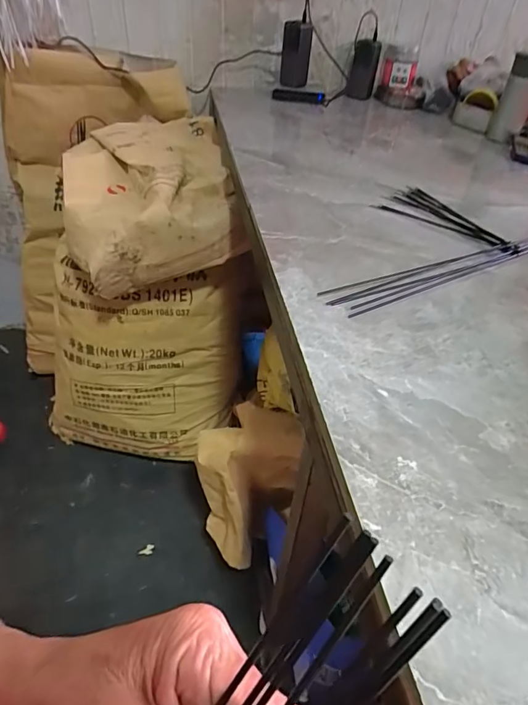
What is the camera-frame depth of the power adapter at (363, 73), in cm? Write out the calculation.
Edge pixels: (370, 39), (357, 100)
Actual size across the line of sight ≈ 15.4 cm
Apparent size = √((370 - 357)² + (100 - 39)²) = 62 px
Focal length ≈ 460 px
Distance from the camera = focal length · actual size / apparent size = 460 · 15.4 / 62 = 114.3 cm
